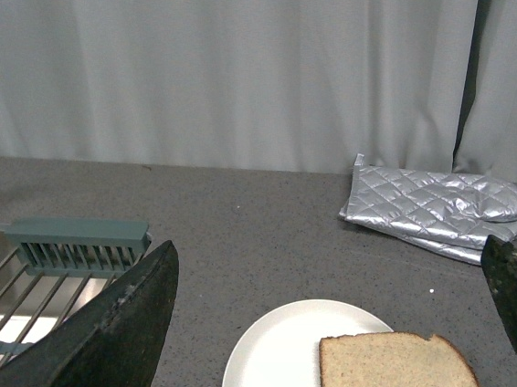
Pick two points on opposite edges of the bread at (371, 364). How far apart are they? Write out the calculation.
True span ≈ 13.3 cm
Edge pixels: (320, 364), (466, 364)
Apparent span = 466 - 320 = 146 px
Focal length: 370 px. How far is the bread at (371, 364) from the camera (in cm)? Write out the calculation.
Distance from the camera = focal length * true span / apparent span = 370 * 13.3 / 146 = 33.7 cm
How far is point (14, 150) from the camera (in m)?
0.682
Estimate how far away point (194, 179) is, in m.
0.628
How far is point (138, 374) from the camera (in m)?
0.078
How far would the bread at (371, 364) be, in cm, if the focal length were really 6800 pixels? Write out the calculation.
Distance from the camera = focal length * true span / apparent span = 6800 * 13.3 / 146 = 619.5 cm
